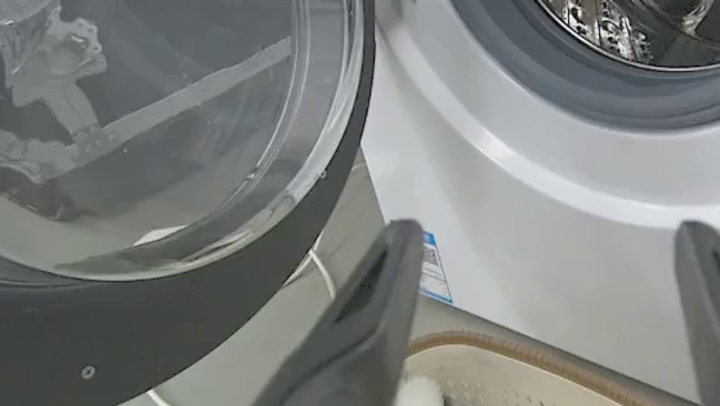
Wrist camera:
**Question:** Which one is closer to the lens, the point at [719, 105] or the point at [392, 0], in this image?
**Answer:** the point at [719, 105]

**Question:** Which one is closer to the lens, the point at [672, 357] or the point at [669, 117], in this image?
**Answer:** the point at [669, 117]

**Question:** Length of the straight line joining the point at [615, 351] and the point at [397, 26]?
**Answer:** ~0.378 metres

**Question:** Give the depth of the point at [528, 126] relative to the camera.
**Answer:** ~0.541 metres

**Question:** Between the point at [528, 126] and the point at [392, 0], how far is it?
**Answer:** ~0.167 metres

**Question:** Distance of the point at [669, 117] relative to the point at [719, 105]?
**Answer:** ~0.042 metres

